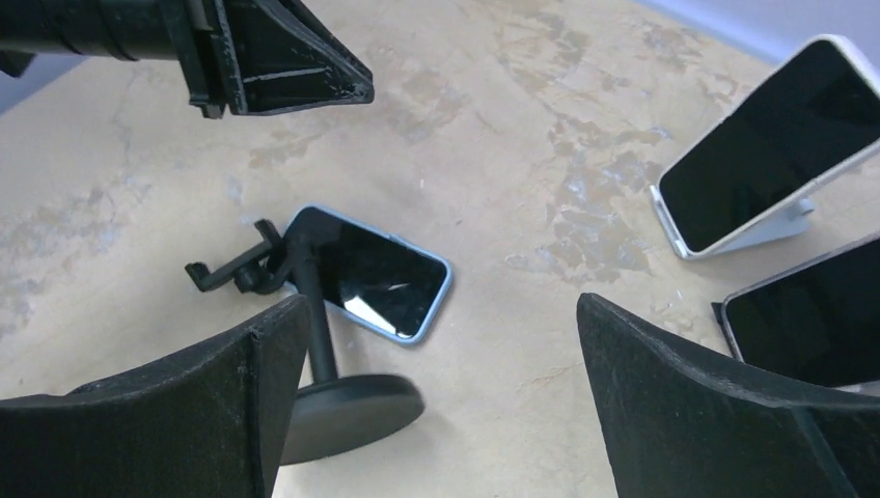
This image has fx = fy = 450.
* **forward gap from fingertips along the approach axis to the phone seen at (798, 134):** 139 mm.
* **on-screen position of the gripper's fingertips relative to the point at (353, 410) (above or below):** Above.
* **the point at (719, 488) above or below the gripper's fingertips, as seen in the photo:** Below.
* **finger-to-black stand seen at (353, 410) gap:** 128 mm.
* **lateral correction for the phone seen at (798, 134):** 209 mm right.
